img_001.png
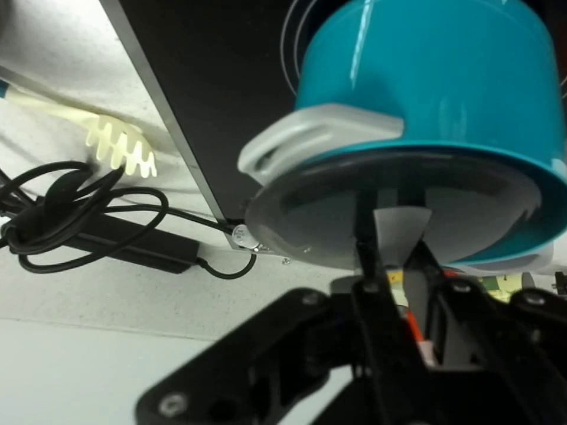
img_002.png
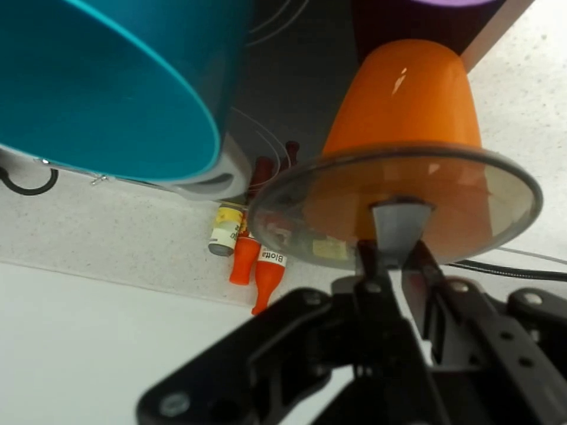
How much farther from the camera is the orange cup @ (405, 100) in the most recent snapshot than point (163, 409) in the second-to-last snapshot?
7.2 cm
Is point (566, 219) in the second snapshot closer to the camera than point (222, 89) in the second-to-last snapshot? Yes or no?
no
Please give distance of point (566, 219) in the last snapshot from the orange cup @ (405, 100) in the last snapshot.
27.4 cm
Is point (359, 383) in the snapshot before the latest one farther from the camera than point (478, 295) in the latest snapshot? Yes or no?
no
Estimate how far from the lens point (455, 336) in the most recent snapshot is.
11.0 cm
